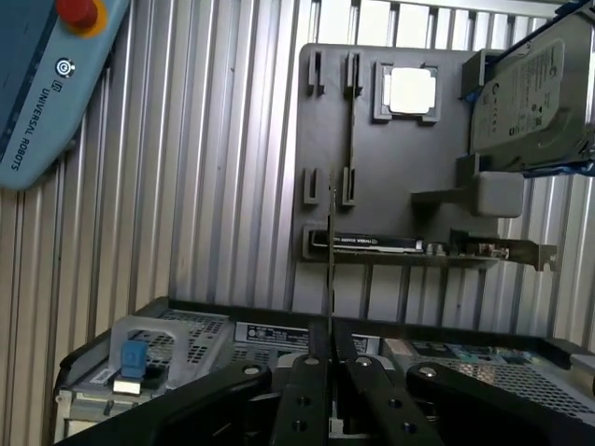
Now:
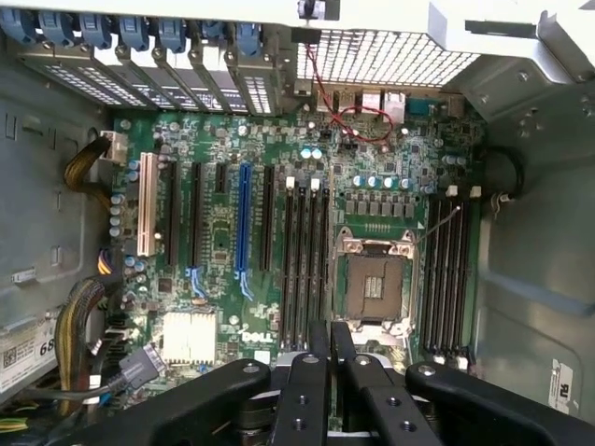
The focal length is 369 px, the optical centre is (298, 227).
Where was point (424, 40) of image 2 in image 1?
hidden
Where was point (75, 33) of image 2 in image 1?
hidden
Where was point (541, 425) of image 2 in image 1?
on the gripper
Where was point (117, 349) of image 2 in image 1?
out of view
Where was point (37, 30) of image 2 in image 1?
hidden
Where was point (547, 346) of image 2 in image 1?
out of view
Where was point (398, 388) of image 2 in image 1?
on the gripper
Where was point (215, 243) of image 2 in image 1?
out of view
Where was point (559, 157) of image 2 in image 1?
out of view
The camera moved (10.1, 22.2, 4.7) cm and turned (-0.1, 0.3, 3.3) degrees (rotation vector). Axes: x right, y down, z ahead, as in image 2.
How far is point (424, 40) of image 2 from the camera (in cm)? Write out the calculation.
Match in image 1: hidden, so can't triangulate
Depth ≈ 20.2 cm
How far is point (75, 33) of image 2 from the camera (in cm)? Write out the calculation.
Match in image 1: hidden, so can't triangulate
Depth ≈ 20.3 cm
